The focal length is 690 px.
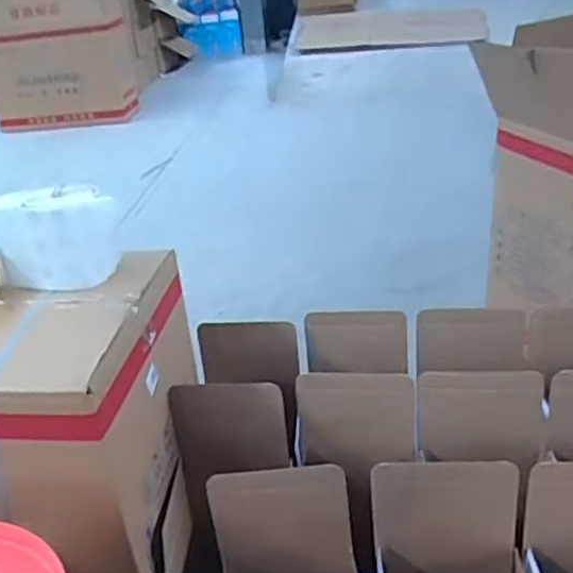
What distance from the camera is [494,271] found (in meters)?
1.385

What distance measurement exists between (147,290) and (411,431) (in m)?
0.351

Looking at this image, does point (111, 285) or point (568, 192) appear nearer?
point (111, 285)

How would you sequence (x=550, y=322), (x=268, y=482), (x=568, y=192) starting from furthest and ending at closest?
(x=568, y=192)
(x=550, y=322)
(x=268, y=482)

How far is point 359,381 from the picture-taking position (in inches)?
31.23

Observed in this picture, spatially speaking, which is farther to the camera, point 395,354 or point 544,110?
point 544,110

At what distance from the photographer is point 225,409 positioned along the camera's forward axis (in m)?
0.796

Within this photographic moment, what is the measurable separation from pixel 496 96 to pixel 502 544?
0.723 meters

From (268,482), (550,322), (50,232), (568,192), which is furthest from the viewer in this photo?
(568,192)

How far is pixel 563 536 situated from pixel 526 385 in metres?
0.170

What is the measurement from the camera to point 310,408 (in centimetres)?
81.0

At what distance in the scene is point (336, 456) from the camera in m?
0.835

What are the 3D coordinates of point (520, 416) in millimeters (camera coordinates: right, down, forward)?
(268, 149, 798)

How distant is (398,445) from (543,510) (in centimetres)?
19.9

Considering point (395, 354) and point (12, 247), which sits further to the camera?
point (395, 354)

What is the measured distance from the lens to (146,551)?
0.709m

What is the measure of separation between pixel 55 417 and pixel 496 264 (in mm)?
985

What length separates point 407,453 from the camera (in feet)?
2.716

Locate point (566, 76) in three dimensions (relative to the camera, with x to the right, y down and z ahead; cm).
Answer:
(42.6, -32.1, 108.9)

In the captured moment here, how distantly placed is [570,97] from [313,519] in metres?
0.828

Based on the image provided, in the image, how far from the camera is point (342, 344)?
36.53 inches

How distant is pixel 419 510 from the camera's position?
0.672 meters

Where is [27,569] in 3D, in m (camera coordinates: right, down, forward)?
(-0.218, 0.238, 0.558)
